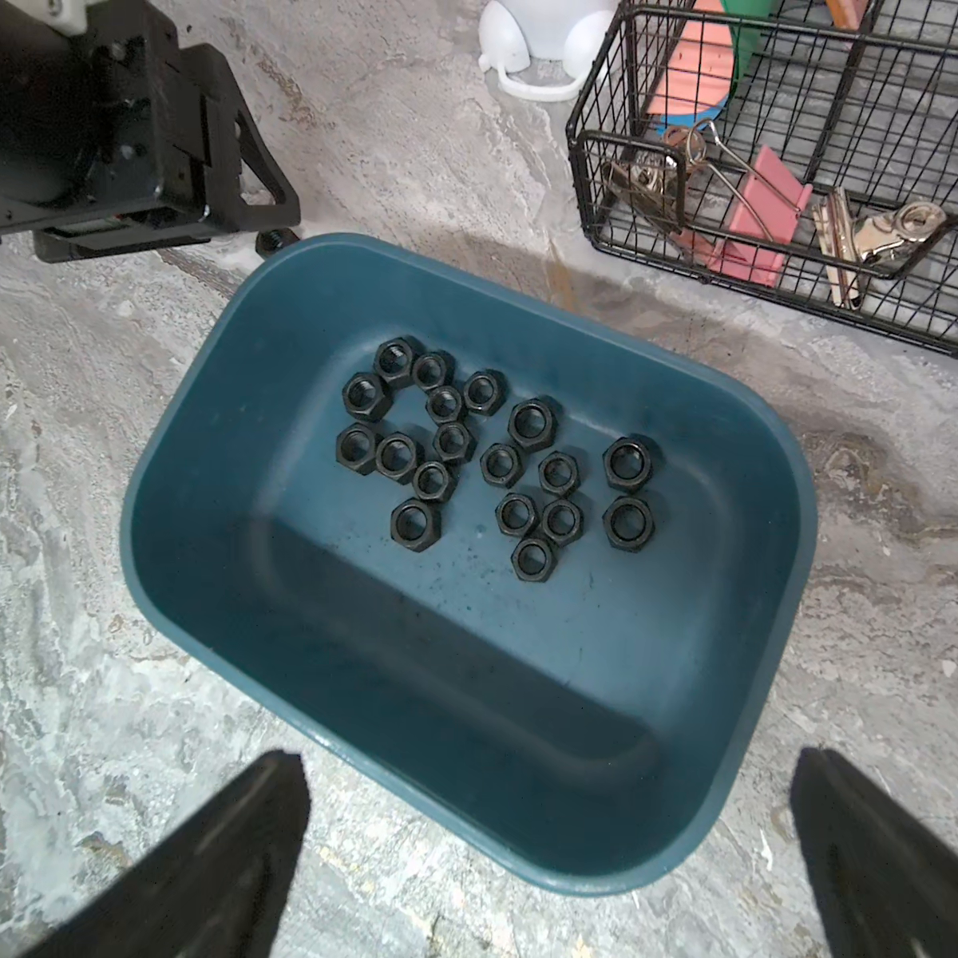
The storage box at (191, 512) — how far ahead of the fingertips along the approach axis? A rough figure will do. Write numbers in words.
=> fourteen centimetres
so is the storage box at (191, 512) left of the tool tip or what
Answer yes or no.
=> yes
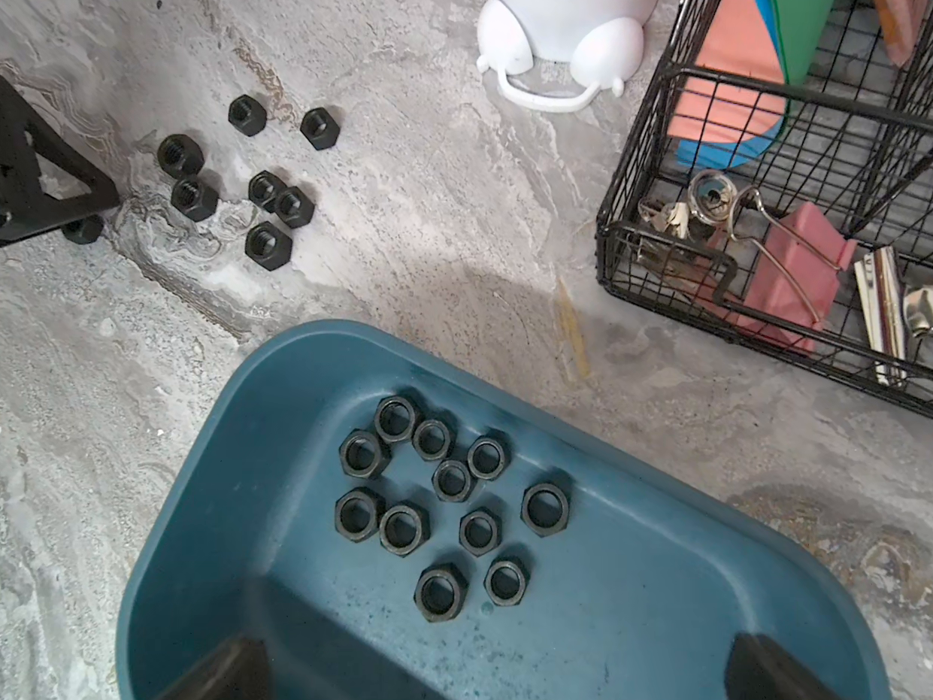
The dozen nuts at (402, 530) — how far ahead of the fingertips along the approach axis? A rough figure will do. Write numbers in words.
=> twelve centimetres
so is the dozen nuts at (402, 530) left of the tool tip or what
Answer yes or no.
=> yes
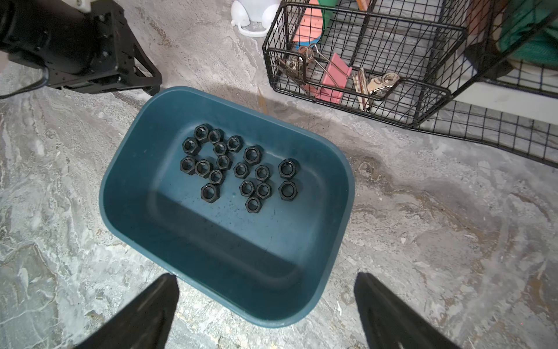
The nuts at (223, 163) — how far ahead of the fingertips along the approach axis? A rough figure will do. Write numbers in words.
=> seventeen centimetres
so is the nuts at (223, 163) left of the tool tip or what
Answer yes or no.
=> yes
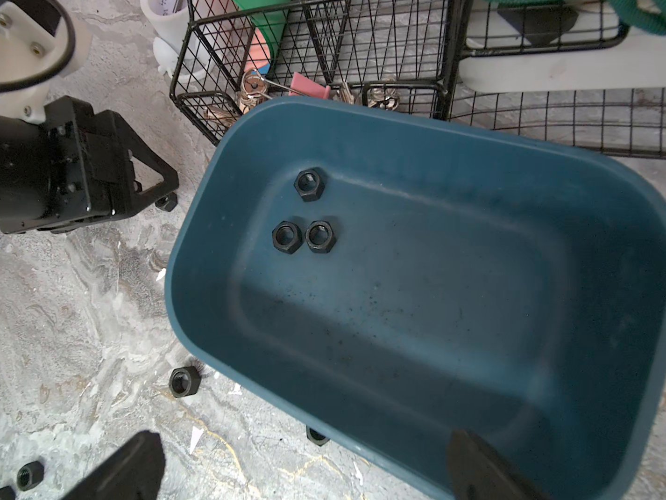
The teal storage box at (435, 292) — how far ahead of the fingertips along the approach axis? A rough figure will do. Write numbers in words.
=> twelve centimetres
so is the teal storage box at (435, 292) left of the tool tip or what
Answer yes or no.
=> no
